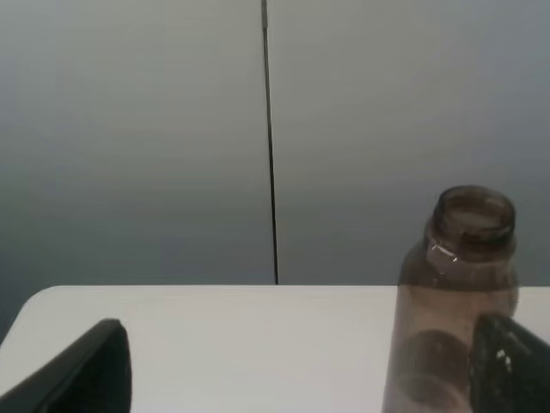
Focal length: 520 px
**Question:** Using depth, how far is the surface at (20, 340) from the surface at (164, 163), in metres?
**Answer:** 0.248 metres

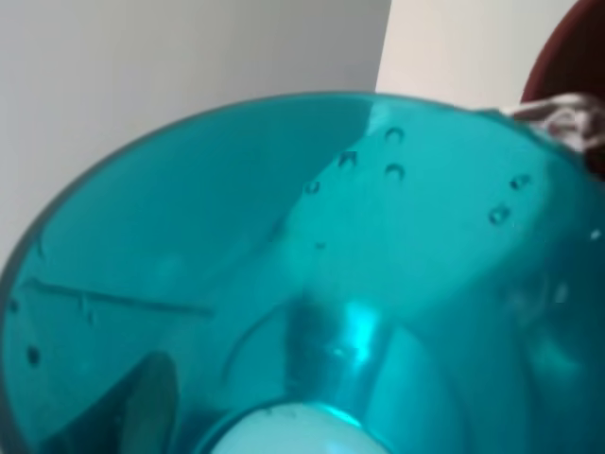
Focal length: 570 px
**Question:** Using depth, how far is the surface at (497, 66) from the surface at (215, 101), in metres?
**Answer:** 0.195 metres

